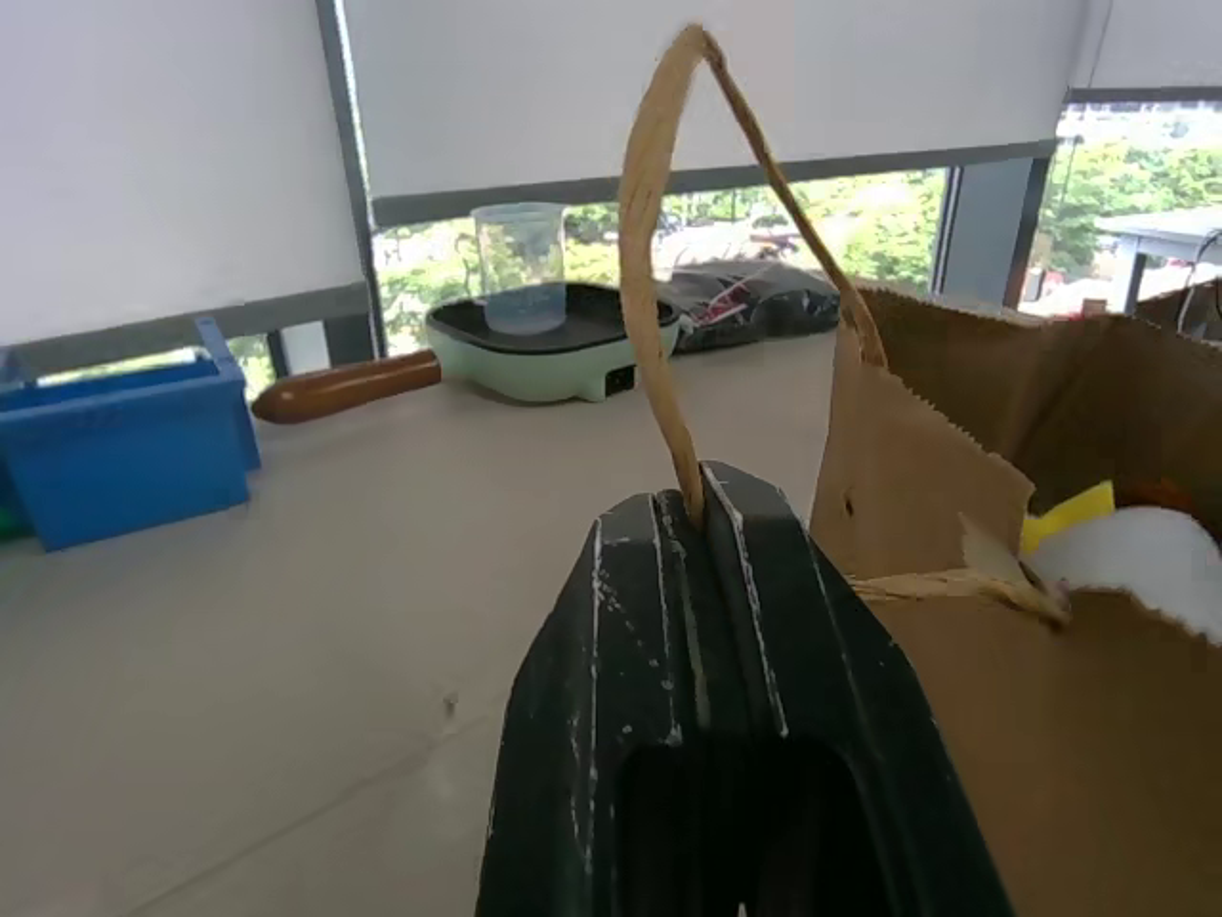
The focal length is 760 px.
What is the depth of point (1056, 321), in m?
0.23
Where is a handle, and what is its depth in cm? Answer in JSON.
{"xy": [308, 396], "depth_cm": 51.2}
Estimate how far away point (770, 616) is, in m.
0.06
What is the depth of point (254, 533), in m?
0.41
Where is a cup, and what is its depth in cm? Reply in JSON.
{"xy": [520, 237], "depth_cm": 58.3}
